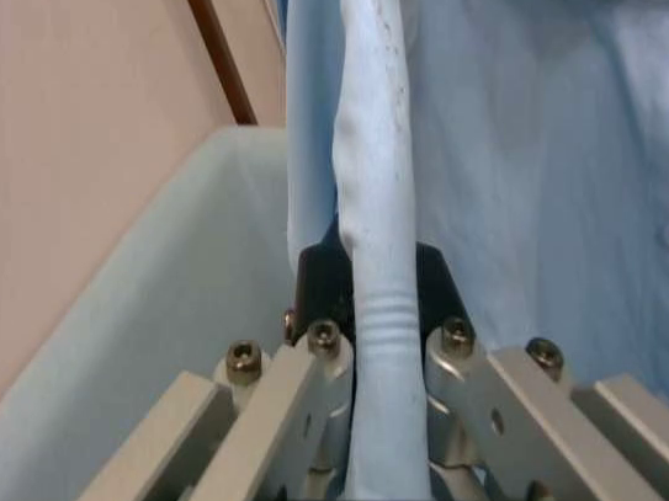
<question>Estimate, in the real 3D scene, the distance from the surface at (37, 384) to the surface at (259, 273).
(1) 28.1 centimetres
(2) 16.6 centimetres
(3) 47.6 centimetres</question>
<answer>(3) 47.6 centimetres</answer>
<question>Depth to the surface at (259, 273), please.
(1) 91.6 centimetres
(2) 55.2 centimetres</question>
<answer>(1) 91.6 centimetres</answer>
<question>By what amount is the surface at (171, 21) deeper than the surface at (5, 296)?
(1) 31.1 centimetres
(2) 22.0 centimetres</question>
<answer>(1) 31.1 centimetres</answer>
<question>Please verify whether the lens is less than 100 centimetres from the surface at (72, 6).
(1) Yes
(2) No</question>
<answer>(1) Yes</answer>
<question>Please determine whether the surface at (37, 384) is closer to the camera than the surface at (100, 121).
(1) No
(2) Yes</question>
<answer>(2) Yes</answer>
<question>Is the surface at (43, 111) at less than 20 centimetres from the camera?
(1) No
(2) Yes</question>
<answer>(1) No</answer>
